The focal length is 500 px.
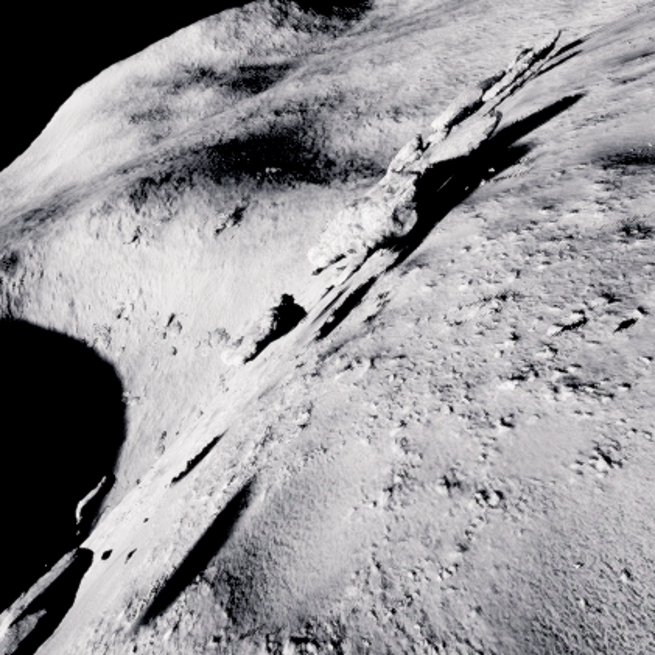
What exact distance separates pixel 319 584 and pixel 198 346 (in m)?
47.7

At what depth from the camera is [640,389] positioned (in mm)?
1923

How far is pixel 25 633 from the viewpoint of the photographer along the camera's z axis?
2.47 m

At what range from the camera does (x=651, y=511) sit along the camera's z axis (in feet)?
5.06

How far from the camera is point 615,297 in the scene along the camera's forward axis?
2.46 meters

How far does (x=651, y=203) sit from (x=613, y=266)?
2.45 feet

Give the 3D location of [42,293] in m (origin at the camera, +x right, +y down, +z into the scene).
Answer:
(-36.12, -4.71, 64.77)

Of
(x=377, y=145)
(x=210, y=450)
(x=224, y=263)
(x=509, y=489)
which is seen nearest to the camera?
(x=509, y=489)

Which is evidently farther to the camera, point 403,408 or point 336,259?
point 336,259

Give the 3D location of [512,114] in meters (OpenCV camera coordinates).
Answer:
(2.94, -3.41, 7.50)

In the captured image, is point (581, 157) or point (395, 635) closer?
point (395, 635)

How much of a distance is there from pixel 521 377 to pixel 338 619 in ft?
4.20

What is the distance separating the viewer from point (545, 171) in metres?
4.55

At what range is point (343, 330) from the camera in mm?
4690

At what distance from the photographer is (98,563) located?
538 centimetres

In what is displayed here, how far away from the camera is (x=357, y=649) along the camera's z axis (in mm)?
1721

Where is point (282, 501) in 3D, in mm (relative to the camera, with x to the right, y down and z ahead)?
(-218, 844, 2565)

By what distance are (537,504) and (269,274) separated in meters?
45.4

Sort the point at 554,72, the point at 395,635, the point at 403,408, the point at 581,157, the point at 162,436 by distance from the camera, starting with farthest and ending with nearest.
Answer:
the point at 162,436, the point at 554,72, the point at 581,157, the point at 403,408, the point at 395,635

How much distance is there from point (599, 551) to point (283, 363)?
16.1 feet

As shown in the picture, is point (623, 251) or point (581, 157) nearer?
point (623, 251)

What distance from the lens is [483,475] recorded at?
6.59 feet

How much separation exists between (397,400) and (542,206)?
226 cm
